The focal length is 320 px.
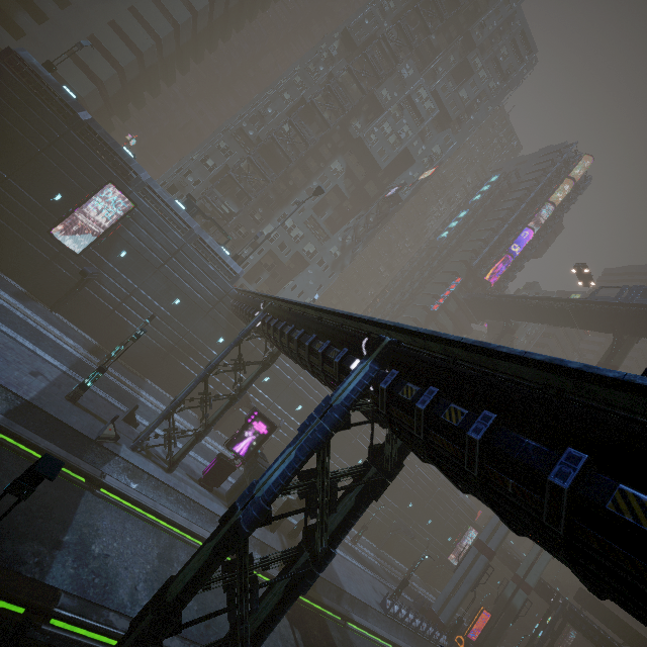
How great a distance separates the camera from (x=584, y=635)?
3944 cm

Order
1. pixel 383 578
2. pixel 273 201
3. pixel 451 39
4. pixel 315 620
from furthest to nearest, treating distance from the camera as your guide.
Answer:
1. pixel 451 39
2. pixel 273 201
3. pixel 383 578
4. pixel 315 620

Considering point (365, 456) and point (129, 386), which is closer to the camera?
point (129, 386)

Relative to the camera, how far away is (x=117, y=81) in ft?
130

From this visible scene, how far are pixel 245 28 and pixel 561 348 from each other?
97686mm

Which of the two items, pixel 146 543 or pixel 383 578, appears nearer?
pixel 146 543

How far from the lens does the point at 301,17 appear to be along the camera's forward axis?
76.8 meters

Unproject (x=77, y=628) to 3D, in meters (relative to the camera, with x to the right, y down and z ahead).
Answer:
(-7.76, 9.61, 10.20)

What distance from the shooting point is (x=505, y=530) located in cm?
3594

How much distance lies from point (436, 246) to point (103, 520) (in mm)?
66373

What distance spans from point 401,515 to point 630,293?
41.2 metres

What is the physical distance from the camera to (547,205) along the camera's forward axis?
68188mm

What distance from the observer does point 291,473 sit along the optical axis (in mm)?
8055

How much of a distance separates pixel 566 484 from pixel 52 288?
3525 centimetres

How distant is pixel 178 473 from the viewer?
20844 mm

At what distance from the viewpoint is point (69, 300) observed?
90.3 ft

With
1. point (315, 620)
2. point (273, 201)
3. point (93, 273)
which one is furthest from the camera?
point (273, 201)

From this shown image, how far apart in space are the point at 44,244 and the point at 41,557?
24.8 meters

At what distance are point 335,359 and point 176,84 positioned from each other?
82821mm

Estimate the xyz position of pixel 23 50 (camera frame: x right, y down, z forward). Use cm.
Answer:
(-2338, -2133, 2523)

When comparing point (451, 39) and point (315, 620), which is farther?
point (451, 39)

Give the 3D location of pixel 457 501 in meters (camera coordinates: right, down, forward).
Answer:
(21.34, 28.42, 51.53)

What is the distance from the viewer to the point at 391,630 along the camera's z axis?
27.5 metres
